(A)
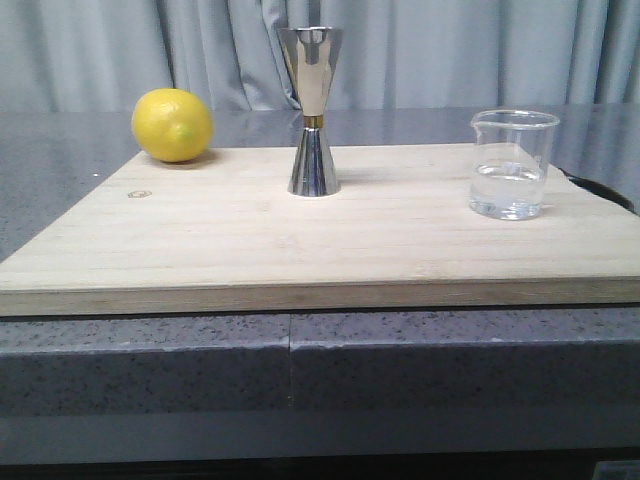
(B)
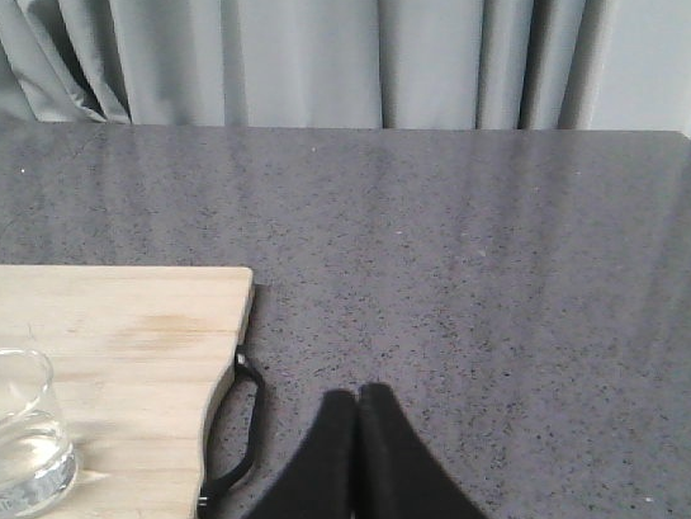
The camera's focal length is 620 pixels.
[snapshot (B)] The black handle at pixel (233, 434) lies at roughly 341 millimetres from the camera.
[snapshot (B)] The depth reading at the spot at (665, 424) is 343 millimetres.
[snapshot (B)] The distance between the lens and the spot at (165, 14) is 683 millimetres.
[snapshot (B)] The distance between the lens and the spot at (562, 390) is 366 millimetres.
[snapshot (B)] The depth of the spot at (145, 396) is 341 millimetres.
